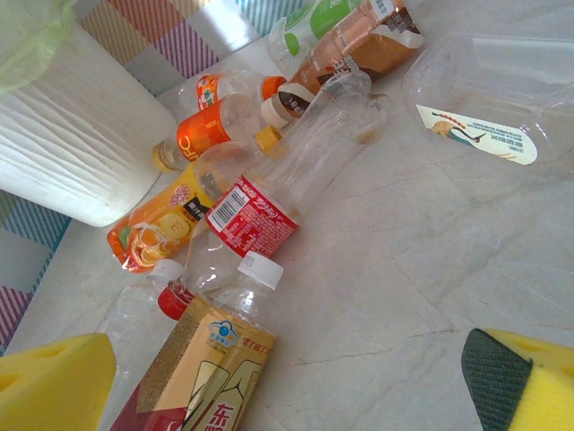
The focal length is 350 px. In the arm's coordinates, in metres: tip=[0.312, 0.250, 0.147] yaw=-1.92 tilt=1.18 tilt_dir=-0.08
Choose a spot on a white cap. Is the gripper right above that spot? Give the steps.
White cap: at (256, 265)
Going straight down, the gripper lands at: (433, 411)
Offset right in the image ≈ -0.083 m
Offset up in the image ≈ 0.091 m
Image right, in the arm's axes = (cos(yaw), sin(yaw)) = (cos(-1.92), sin(-1.92)) = (-0.342, -0.940)
Image up, in the arm's axes = (-sin(yaw), cos(yaw)) = (0.940, -0.342)
Move = offset right * image right + offset up * image up = -0.083 * (-0.342, -0.940) + 0.091 * (0.940, -0.342) = (0.114, 0.047) m
Target = tip + move = (0.312, 0.250) + (0.114, 0.047) = (0.426, 0.297) m
Length of the move = sqrt(0.114^2 + 0.047^2) = 0.123 m
Lined up (within 0.02 m)? 0.123 >= 0.02, so no
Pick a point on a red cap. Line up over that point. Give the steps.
Red cap: at (272, 83)
Going straight down, the gripper lands at: (433, 411)
Offset right in the image ≈ -0.079 m
Offset up in the image ≈ 0.315 m
Image right, in the arm's axes = (cos(yaw), sin(yaw)) = (cos(-1.92), sin(-1.92)) = (-0.342, -0.940)
Image up, in the arm's axes = (-sin(yaw), cos(yaw)) = (0.940, -0.342)
Move = offset right * image right + offset up * image up = -0.079 * (-0.342, -0.940) + 0.315 * (0.940, -0.342) = (0.323, -0.033) m
Target = tip + move = (0.312, 0.250) + (0.323, -0.033) = (0.635, 0.217) m
Length of the move = sqrt(0.323^2 + (-0.033)^2) = 0.325 m
Lined up before moving (within 0.02 m)? 0.325 >= 0.02, so no
